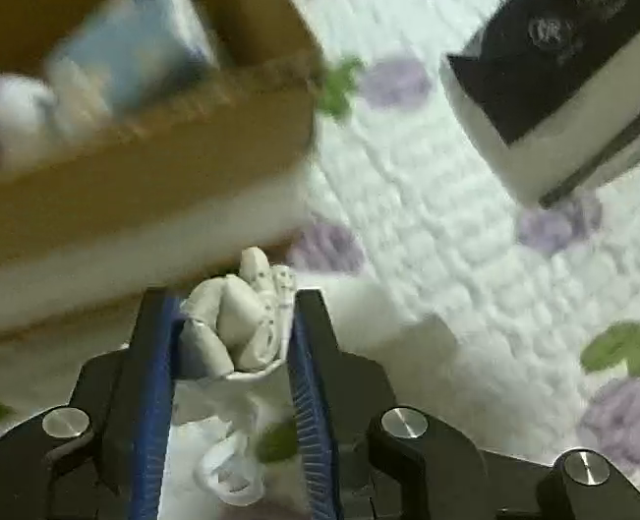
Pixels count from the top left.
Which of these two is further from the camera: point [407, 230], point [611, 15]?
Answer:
Point [407, 230]
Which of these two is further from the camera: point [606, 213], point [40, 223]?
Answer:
Point [606, 213]
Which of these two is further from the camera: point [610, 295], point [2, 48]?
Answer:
Point [2, 48]
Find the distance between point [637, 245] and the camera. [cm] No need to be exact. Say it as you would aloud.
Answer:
Twenty-six centimetres
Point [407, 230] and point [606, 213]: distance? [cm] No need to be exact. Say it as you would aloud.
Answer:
Ten centimetres
